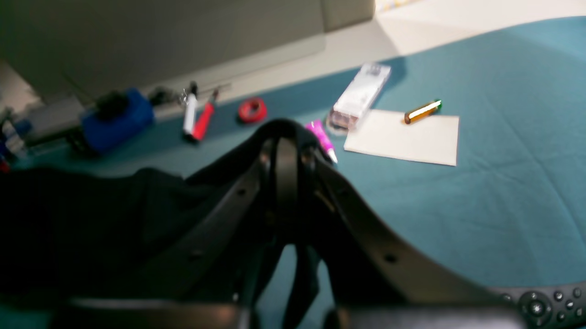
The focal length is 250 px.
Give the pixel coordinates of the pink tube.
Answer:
(321, 135)

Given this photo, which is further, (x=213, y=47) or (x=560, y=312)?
(x=213, y=47)

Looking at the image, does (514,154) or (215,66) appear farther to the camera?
(215,66)

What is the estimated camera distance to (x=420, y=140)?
0.340 meters

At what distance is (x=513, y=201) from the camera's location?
272 millimetres

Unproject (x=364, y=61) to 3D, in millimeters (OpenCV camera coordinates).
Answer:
(131, -195, 468)

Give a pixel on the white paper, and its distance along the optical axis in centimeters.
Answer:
(403,137), 34.9 centimeters

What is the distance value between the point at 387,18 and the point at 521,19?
239 millimetres

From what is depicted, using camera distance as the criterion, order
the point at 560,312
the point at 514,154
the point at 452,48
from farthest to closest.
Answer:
1. the point at 452,48
2. the point at 514,154
3. the point at 560,312

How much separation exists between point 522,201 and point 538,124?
12.5 centimetres

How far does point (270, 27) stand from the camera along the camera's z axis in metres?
0.511

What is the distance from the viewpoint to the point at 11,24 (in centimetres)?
42.6

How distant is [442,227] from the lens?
0.893 feet

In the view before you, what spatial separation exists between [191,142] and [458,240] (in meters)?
0.409

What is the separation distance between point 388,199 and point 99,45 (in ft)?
1.917

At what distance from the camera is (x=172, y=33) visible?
485 mm

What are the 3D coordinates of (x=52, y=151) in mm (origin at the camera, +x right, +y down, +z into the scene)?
(-486, -28, 500)

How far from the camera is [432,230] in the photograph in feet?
0.893

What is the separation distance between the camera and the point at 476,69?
39.8cm
